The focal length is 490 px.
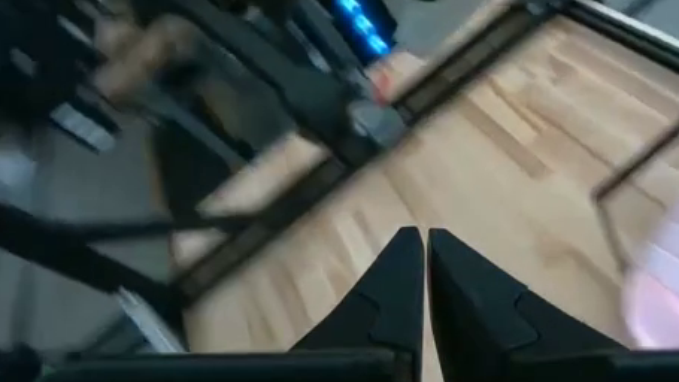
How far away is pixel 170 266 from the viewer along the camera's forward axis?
0.833 m

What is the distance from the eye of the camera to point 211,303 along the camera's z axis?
76.6cm

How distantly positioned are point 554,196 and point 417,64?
0.336 m

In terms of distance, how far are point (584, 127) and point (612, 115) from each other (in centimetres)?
3.5

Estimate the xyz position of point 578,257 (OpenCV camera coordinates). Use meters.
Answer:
(0.250, 0.070, 0.490)

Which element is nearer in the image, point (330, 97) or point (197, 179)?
point (330, 97)

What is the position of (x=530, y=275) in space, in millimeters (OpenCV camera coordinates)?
(205, 91, 509)

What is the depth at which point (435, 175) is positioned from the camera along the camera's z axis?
65.3 centimetres

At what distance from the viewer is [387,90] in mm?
775

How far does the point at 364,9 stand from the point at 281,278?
1.462 m

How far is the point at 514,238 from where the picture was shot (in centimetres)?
54.1

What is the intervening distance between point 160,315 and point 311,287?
0.245 m

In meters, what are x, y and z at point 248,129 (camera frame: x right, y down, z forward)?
(-0.373, -0.260, 2.060)

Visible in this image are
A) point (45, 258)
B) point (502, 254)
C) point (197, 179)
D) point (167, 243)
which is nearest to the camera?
point (502, 254)

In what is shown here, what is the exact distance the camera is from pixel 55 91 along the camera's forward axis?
1.721 meters

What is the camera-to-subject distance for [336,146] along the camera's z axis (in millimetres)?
705

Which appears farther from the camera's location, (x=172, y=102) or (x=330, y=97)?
(x=172, y=102)

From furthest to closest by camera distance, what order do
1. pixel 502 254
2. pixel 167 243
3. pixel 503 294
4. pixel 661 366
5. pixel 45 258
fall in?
pixel 167 243 > pixel 45 258 > pixel 502 254 > pixel 503 294 > pixel 661 366

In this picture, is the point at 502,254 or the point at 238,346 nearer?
the point at 502,254

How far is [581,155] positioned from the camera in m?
0.545

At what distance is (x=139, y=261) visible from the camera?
2.384 feet

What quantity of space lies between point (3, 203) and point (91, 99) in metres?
1.251

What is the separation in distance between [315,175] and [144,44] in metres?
1.116
